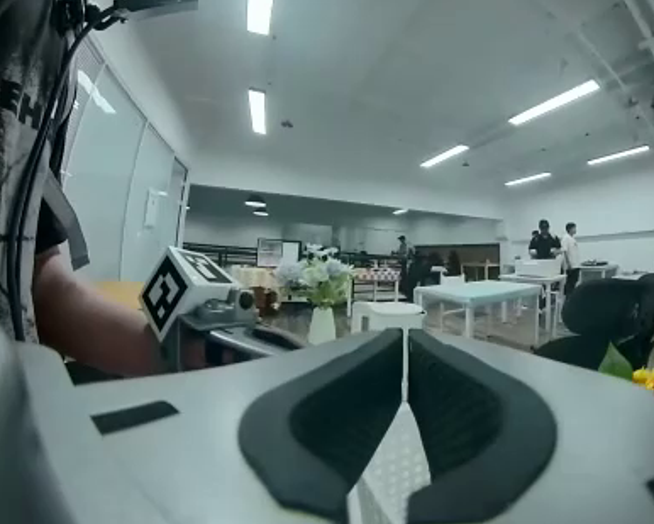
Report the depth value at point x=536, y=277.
Approx. 2.96 m.
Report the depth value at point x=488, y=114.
Approx. 3.47 m.
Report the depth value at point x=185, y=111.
Approx. 3.75 m.
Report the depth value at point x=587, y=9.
Approx. 0.85 m.
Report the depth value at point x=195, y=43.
Approx. 2.70 m.
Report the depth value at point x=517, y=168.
Approx. 4.81 m.
